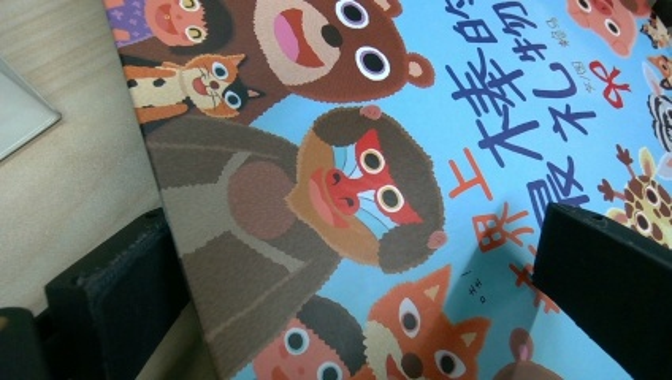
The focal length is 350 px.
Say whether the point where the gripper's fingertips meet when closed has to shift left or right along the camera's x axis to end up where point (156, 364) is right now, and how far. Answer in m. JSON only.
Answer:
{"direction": "left", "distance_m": 0.055}

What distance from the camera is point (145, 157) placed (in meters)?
0.109

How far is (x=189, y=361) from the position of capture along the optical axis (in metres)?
0.089

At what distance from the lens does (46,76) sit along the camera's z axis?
0.107m

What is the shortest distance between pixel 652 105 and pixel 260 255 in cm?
17.7

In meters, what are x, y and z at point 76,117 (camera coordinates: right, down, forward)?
(-0.080, -0.022, 0.106)

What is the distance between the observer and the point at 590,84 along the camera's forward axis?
0.134 meters

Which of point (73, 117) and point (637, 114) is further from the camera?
point (637, 114)

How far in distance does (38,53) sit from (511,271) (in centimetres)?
15.5

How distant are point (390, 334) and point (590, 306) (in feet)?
0.144

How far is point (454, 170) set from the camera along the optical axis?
0.310ft

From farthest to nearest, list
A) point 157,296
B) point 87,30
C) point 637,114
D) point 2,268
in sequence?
point 637,114 > point 87,30 > point 2,268 > point 157,296

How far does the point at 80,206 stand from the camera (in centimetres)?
9.9

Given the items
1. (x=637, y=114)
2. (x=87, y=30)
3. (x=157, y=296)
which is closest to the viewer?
(x=157, y=296)

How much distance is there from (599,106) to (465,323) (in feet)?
0.350

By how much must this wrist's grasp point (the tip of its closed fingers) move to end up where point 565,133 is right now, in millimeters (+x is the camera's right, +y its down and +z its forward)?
(68, -27, 2)

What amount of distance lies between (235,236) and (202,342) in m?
0.036

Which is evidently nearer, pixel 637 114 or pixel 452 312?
pixel 452 312

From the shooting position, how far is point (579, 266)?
7.6cm

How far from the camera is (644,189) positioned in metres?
0.120

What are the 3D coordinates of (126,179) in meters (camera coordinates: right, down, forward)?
(-0.064, -0.003, 0.105)

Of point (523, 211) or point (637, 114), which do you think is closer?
point (523, 211)

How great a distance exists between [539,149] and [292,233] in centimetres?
8.3

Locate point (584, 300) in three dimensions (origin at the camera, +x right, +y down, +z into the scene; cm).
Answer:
(5.5, 2.4, 7.5)

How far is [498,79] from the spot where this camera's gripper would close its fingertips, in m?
0.063

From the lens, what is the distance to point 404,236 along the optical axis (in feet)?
0.276

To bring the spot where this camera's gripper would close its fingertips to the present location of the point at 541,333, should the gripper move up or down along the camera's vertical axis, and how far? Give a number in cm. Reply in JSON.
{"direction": "down", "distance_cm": 2.9}
